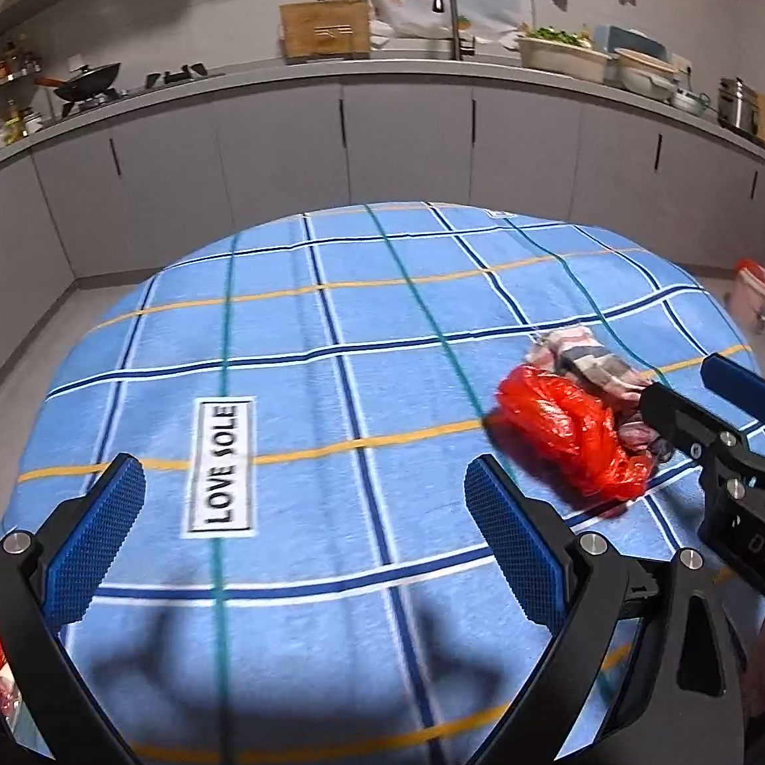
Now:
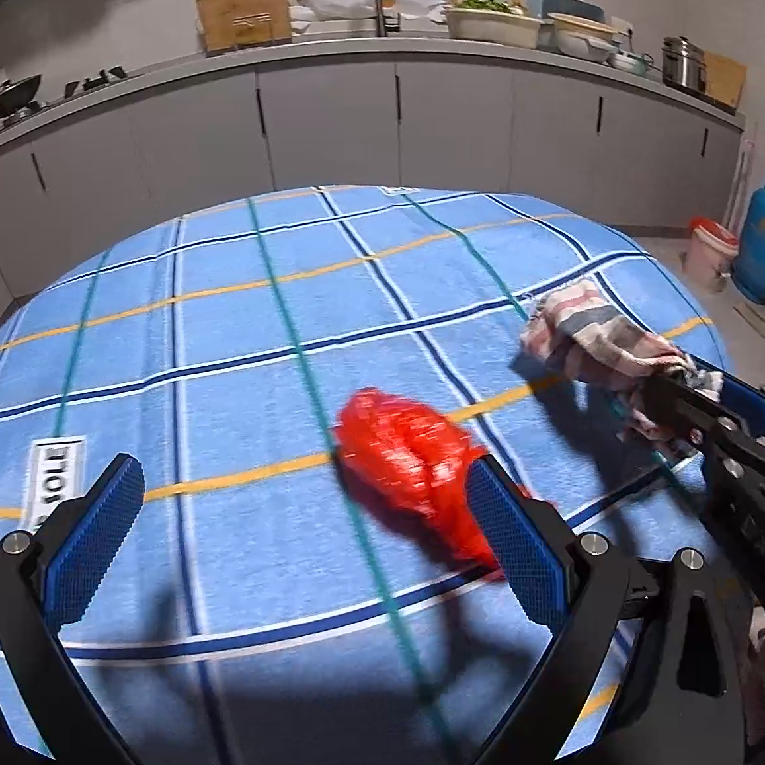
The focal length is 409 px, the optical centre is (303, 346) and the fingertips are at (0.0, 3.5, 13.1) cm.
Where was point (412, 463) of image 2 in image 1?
[564, 418]
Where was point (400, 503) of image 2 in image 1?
[546, 455]
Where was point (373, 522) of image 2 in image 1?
[520, 472]
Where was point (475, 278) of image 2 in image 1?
[572, 296]
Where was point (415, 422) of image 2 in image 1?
[564, 389]
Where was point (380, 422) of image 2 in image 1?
[540, 385]
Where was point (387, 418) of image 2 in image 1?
[544, 384]
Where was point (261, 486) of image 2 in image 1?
[430, 443]
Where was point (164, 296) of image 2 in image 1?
[311, 283]
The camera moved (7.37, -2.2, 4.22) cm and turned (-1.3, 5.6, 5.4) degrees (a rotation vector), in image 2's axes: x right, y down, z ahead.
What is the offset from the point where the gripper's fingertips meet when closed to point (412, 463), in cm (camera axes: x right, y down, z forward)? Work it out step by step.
In image 1: (564, 418)
Lens distortion: too large to triangulate
Depth by eye ≈ 14.1 cm
Right of the camera ≈ 4.0 cm
Down from the camera ≈ 4.3 cm
Offset = (right, down, depth) − fingertips = (4.0, 4.3, 14.1) − (0.0, 3.5, 13.1) = (4.0, 0.8, 1.0) cm
Would the fingertips close on that exact spot? maybe
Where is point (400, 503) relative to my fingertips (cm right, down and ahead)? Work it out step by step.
In image 1: (546, 455)
Lens distortion: too large to triangulate
Depth by eye ≈ 14.1 cm
Right of the camera ≈ 3.6 cm
Down from the camera ≈ 5.8 cm
Offset = (right, down, depth) − fingertips = (3.6, 5.8, 14.1) − (0.0, 3.5, 13.1) = (3.6, 2.3, 1.0) cm
Would the fingertips close on that exact spot? no
